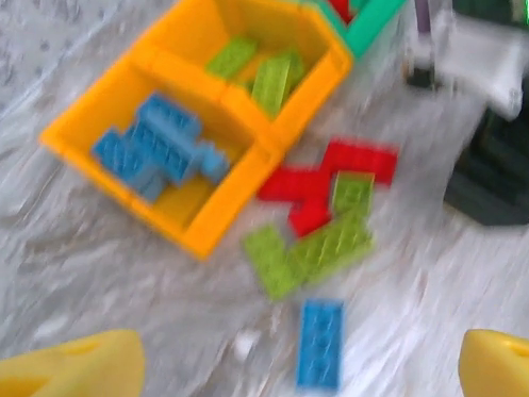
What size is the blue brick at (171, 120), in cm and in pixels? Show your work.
Physical size ≈ 6.3 cm
Edges: (143, 104), (198, 135)
Size in the image = sqrt((198 - 143)^2 + (135 - 104)^2) = 63 px
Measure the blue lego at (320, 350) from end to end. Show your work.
Physical size ≈ 6.2 cm
Edges: (317, 388), (324, 300)
Size in the image = sqrt((324 - 317)^2 + (388 - 300)^2) = 88 px
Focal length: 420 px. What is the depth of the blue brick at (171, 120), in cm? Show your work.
Distance = focal length * physical size / size in the image = 420 * 6.3 / 63 = 42.0 cm
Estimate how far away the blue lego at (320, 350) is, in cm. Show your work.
Distance = focal length * physical size / size in the image = 420 * 6.2 / 88 = 29.6 cm
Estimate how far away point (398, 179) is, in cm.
38.0
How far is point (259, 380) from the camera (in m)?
0.32
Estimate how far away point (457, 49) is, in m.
0.25
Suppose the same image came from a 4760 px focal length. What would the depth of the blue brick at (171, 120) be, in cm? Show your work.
Distance = focal length * physical size / size in the image = 4760 * 6.3 / 63 = 476.0 cm
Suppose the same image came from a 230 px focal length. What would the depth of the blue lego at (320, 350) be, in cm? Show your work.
Distance = focal length * physical size / size in the image = 230 * 6.2 / 88 = 16.2 cm
